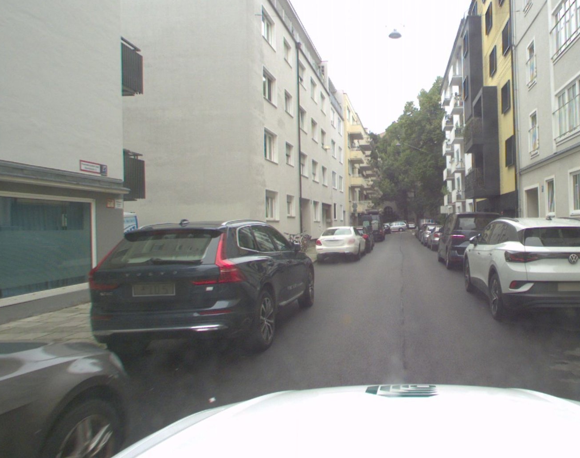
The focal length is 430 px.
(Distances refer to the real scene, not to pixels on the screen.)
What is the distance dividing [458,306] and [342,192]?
3472cm

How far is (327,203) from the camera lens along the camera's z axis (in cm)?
3450

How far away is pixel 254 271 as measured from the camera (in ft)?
17.6

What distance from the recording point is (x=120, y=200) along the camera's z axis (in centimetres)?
1088

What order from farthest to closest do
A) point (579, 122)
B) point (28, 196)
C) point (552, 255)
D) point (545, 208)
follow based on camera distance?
point (545, 208) → point (579, 122) → point (28, 196) → point (552, 255)

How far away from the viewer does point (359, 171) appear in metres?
55.1

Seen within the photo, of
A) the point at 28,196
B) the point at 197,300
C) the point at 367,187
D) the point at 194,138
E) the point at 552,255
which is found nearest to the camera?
the point at 197,300

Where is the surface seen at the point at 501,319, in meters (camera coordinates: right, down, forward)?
(3.02, 1.30, 5.67)

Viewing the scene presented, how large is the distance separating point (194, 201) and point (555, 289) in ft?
52.4

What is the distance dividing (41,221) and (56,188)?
24.9 inches

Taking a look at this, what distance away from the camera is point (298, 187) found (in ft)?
85.7

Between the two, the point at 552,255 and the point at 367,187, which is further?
the point at 367,187

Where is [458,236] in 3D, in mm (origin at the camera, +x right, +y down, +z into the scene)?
(5339, 267, 12859)

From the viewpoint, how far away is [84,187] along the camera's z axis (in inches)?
375

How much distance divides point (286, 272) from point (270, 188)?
14.6 m

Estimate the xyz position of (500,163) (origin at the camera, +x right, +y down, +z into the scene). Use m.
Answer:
(11.57, -3.56, 21.80)

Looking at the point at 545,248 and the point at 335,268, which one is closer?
the point at 545,248

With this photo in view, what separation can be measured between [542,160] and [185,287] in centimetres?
1518

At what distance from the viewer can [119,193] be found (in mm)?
10492

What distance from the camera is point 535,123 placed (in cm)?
1629

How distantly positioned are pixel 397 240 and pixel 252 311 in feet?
114

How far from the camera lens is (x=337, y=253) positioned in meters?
17.8
